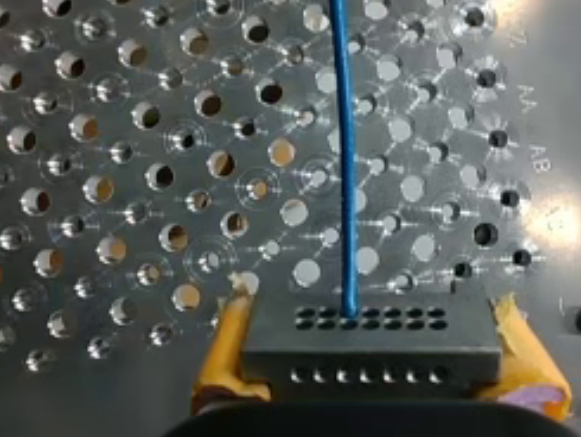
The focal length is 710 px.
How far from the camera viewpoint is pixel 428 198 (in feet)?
0.757

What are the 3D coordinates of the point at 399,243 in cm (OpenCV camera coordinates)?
(3.6, 0.8, 23.1)

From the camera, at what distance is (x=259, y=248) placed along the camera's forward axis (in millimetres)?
234

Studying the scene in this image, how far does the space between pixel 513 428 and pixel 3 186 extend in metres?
0.201

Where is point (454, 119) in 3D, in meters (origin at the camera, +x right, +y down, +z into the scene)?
(0.053, -0.032, 0.230)

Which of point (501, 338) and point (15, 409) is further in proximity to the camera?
point (15, 409)

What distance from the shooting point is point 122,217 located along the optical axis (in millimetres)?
236

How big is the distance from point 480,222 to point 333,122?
0.058m

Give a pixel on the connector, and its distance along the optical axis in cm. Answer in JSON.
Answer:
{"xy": [373, 343], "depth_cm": 11.1}

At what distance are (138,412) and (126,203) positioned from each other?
0.222 ft

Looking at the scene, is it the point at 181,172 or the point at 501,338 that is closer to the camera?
the point at 501,338

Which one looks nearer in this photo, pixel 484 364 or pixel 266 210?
pixel 484 364

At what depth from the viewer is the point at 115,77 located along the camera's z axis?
23.6 centimetres

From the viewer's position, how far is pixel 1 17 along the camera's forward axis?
24.0cm

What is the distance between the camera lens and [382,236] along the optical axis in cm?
23.1

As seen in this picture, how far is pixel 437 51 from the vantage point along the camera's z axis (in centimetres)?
23.0

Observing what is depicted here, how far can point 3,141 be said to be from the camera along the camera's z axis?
23.8 cm

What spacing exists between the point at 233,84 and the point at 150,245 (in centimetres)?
5.9
